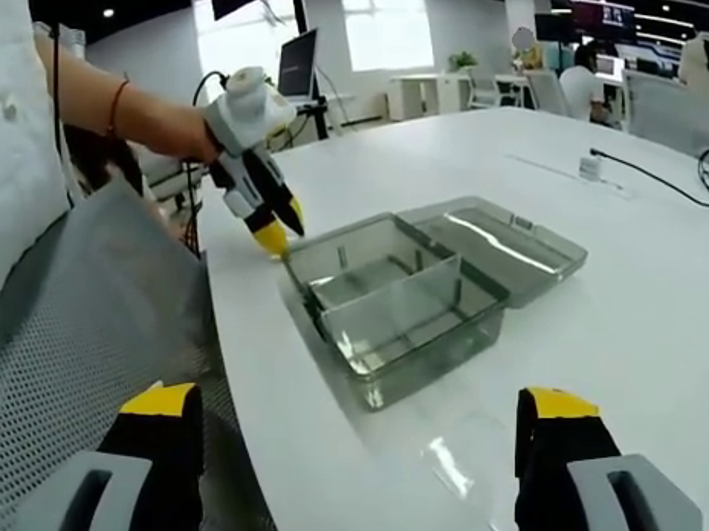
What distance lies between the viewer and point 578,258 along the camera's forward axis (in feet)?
0.784

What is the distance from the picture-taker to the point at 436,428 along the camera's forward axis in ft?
0.584

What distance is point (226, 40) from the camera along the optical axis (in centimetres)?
370.4

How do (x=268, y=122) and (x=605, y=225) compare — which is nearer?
(x=268, y=122)

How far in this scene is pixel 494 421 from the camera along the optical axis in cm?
17.2

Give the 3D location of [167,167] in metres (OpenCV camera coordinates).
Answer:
(-1.693, -0.863, 2.461)

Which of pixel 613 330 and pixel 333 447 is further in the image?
pixel 613 330

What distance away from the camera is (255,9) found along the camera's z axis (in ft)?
11.828

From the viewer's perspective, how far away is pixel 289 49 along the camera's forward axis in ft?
3.144

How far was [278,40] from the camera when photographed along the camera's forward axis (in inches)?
155.50

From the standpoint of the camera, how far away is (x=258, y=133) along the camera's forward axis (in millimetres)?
288

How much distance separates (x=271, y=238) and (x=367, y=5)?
5722 mm

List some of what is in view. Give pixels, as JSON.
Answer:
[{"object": "grey mesh chair", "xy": [71, 318]}]

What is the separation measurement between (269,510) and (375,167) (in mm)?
575

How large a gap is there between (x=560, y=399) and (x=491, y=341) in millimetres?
99

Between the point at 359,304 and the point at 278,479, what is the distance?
0.127 m

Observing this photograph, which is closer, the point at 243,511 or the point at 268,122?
the point at 243,511

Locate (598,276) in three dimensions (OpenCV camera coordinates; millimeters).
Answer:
(241, 15, 254)
